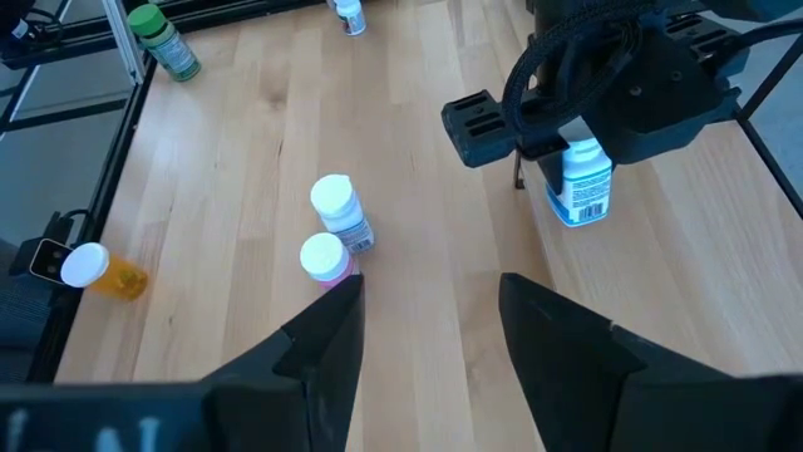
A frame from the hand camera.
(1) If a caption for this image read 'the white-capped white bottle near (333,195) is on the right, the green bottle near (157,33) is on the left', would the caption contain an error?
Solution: No.
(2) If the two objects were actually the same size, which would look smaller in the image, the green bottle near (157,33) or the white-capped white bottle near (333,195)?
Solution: The green bottle.
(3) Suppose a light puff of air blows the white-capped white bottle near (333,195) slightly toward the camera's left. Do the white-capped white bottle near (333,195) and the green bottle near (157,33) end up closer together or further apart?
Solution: Closer together.
